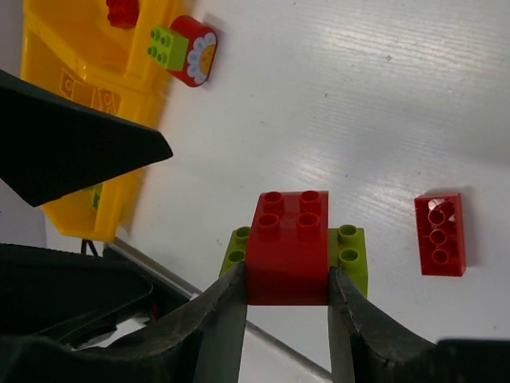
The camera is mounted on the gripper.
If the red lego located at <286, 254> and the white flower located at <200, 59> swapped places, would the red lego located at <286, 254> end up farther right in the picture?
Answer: no
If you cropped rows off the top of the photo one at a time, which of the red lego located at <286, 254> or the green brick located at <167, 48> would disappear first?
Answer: the green brick
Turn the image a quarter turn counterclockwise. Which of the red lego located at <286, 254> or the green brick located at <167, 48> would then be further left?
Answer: the green brick
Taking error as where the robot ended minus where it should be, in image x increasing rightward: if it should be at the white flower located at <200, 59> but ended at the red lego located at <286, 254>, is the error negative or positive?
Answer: positive
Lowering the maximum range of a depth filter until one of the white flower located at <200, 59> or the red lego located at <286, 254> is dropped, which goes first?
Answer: the white flower
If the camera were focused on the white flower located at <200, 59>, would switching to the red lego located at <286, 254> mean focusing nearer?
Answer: yes
